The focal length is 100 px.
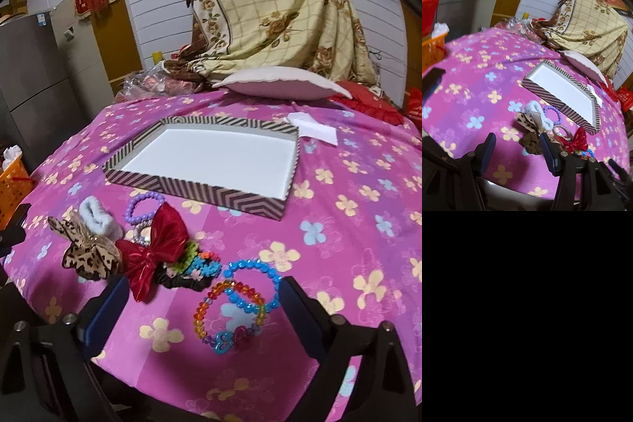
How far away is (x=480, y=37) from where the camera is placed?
0.47 meters

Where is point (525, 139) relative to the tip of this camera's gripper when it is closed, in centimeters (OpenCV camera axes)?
(0.9, 3.0, 6.7)

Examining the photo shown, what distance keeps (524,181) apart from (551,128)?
0.13m

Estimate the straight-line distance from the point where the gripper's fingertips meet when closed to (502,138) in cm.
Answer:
9.1

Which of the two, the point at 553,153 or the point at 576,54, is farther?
the point at 576,54

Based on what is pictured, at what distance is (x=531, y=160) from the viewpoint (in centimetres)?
19.6

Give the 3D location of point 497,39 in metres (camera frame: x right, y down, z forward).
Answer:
(-0.179, -0.421, 0.511)

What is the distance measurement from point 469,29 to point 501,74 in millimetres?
1458

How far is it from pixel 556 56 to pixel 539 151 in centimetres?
66.9

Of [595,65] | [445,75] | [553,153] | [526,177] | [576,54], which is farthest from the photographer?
[595,65]

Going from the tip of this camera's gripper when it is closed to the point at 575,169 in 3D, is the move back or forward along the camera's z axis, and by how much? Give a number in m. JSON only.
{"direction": "back", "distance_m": 0.073}

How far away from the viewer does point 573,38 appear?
79.2 cm

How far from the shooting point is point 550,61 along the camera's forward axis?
1.805ft

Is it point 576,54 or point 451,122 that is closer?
point 451,122

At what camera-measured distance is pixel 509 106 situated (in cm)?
25.9

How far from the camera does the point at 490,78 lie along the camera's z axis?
293 millimetres

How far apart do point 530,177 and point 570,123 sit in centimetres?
21.2

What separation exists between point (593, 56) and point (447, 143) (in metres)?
1.31

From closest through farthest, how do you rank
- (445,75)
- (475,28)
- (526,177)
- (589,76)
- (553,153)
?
(553,153), (526,177), (445,75), (589,76), (475,28)

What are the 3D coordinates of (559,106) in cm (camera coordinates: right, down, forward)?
(10.3, 0.3, 30.5)

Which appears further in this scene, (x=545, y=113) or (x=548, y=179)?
(x=545, y=113)

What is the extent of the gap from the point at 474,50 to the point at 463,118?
351 mm

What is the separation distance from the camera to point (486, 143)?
0.284 feet

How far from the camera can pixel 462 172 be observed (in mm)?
46

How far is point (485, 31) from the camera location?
1.845ft

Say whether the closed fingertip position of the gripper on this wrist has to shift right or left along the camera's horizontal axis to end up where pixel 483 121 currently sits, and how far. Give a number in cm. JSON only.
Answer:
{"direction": "left", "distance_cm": 8.8}

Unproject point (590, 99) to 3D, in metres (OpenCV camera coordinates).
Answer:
(0.338, -0.032, 0.453)
